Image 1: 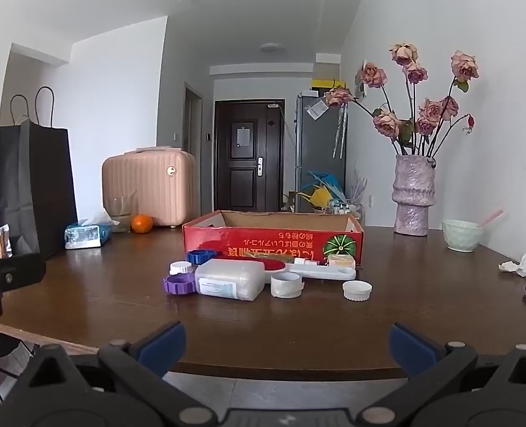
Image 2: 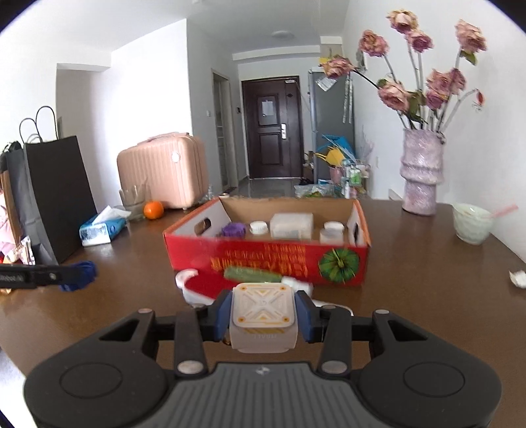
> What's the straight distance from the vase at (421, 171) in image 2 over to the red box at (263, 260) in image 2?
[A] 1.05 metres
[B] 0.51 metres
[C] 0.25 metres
[B] 0.51 metres
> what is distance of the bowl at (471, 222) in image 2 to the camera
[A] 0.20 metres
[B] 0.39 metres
[B] 0.39 metres
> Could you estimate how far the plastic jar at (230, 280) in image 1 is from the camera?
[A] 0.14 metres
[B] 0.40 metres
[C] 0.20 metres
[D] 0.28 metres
[B] 0.40 metres
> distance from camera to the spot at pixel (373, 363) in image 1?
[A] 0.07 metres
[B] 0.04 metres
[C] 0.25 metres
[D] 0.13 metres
[C] 0.25 metres
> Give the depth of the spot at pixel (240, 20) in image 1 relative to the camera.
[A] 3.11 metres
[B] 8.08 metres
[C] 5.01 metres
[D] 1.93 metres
[A] 3.11 metres
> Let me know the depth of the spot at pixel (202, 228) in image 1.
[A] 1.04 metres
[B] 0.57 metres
[B] 0.57 metres
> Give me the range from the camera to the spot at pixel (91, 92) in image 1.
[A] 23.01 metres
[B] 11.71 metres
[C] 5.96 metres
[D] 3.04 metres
[D] 3.04 metres
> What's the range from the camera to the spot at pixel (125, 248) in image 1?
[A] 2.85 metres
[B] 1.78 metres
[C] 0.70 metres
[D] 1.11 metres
[C] 0.70 metres
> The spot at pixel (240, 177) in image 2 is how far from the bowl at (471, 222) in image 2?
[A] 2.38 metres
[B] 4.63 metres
[B] 4.63 metres
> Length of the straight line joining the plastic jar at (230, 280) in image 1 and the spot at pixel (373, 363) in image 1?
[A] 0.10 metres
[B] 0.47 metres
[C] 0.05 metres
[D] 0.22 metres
[D] 0.22 metres
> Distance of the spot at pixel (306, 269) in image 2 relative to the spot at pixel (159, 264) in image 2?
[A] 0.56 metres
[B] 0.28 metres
[B] 0.28 metres
